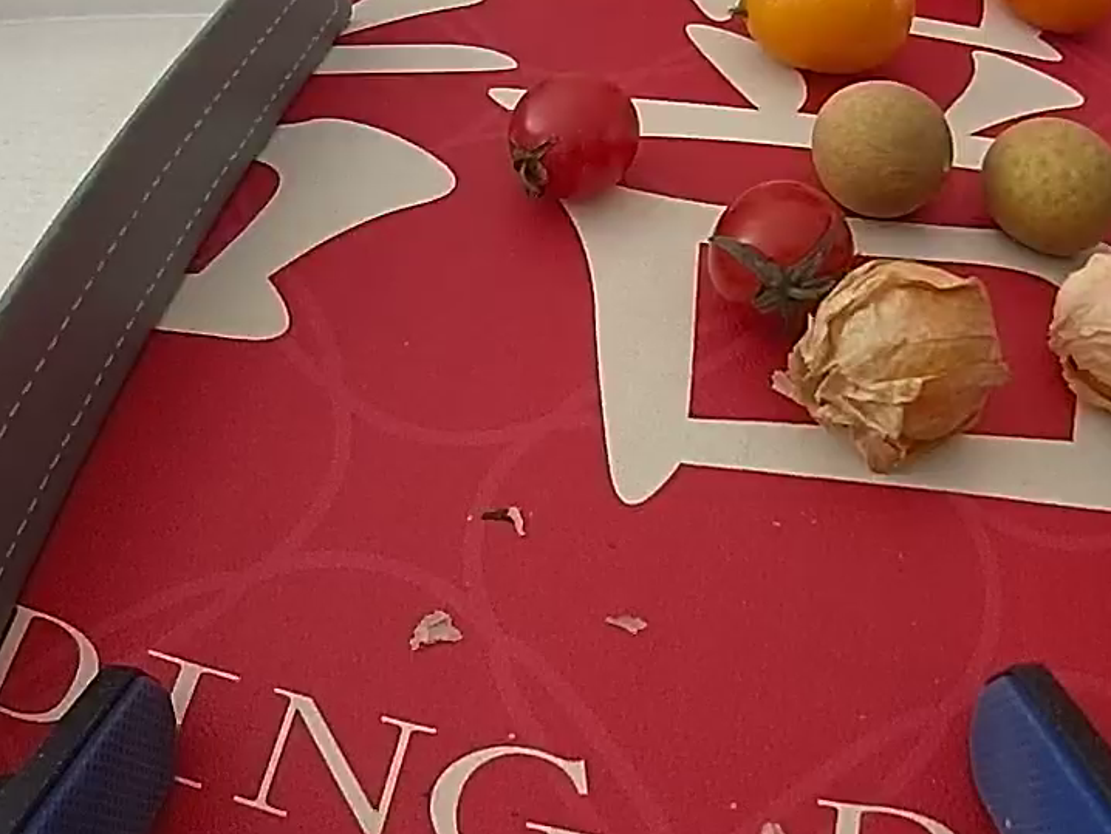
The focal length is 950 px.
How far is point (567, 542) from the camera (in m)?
0.129
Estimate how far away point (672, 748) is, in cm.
11.2
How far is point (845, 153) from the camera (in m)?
0.156
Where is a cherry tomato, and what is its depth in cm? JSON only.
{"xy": [573, 129], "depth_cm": 15.8}
